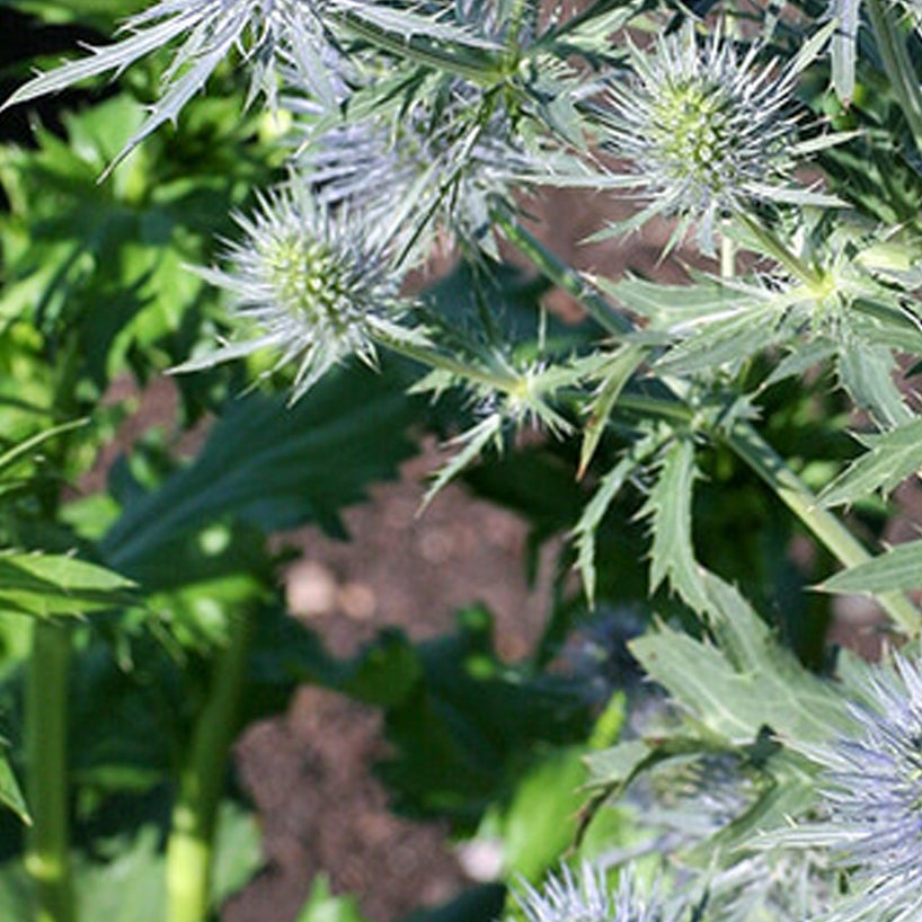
> depth check: the serrated green leaf located at 269,472 beyond the green stem located at 732,436? True or false?
true
> Can you tell if the surface at 117,224 is closer to the camera than the surface at 360,286? True or false?
false
> What depth would a depth sensor at the camera report for the thick stem located at 55,832? Use a full sentence.
The depth of the thick stem located at 55,832 is 562 mm.
> The surface at 64,257 is how far from the camera? Use a full sentence.
The camera sees the surface at 64,257 at a depth of 541 mm.
> Report the point-to-point distance between the serrated green leaf located at 269,472 and the thick stem located at 55,832. Use a full sentence.
The real-world distance between the serrated green leaf located at 269,472 and the thick stem located at 55,832 is approximately 69 mm.
> Work out how far the green stem located at 732,436 is from the surface at 64,257. Use a full sentence.
Measured in 3D, the distance from the green stem located at 732,436 to the surface at 64,257 is 141 mm.
> Depth reading at the surface at 139,313? Use a full sentence.
The camera sees the surface at 139,313 at a depth of 536 mm.
> If you stretched a string from the surface at 117,224 straight to the surface at 360,286, how long would it be? Use a full sentence.
A straight line from the surface at 117,224 to the surface at 360,286 would be 124 mm long.
